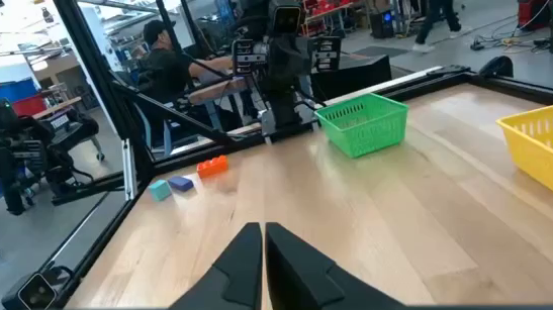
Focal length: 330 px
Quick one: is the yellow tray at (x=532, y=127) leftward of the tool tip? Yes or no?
No.
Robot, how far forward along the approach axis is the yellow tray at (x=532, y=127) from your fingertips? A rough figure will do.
About 253 millimeters.
